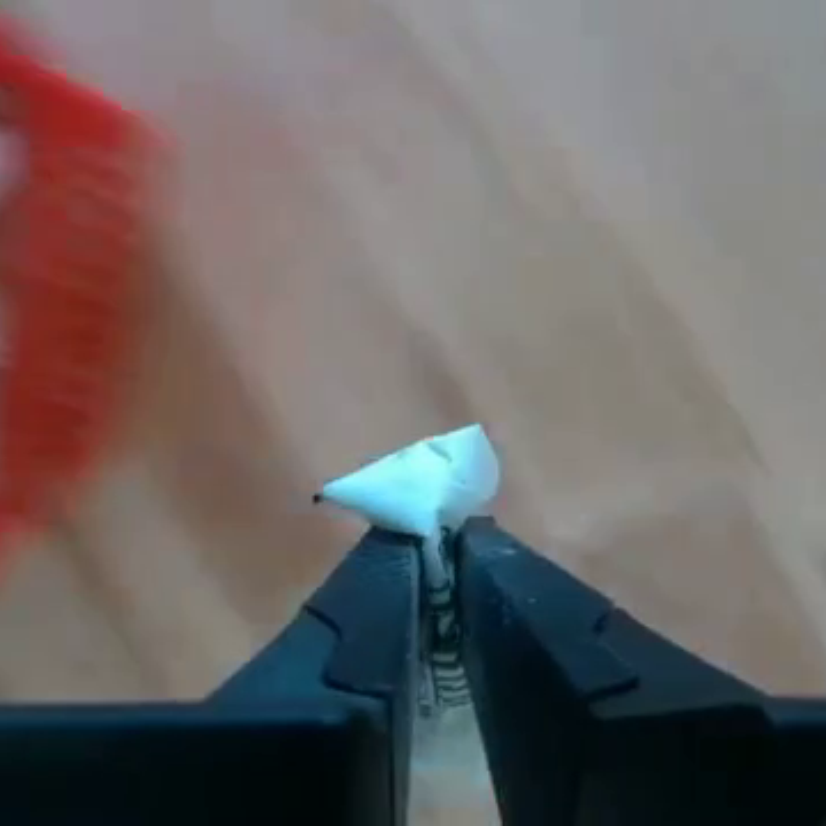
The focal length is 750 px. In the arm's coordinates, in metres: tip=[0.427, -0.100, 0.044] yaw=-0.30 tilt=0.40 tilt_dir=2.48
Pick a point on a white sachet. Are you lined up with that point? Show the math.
White sachet: pixel (416, 480)
Going straight down, the gripper lands at: (509, 458)
Gap right in the image: about -0.003 m
Gap up in the image: about 0.011 m, ignoring height (the point only appears below the landing spot because of the viewpoint)
Image right, in the arm's axes = (cos(yaw), sin(yaw)) = (cos(-0.30), sin(-0.30)) = (0.955, -0.296)
Image up, in the arm's axes = (-sin(yaw), cos(yaw)) = (0.296, 0.955)
Move = gap right * image right + gap up * image up = -0.003 * (0.955, -0.296) + 0.011 * (0.296, 0.955) = (0.000, 0.011) m
New position = tip + move = (0.427, -0.100) + (0.000, 0.011) = (0.427, -0.089) m
Length of the move = sqrt(0.000^2 + 0.011^2) = 0.011 m
Lined up (within 0.02 m)? 0.011 < 0.02, so yes
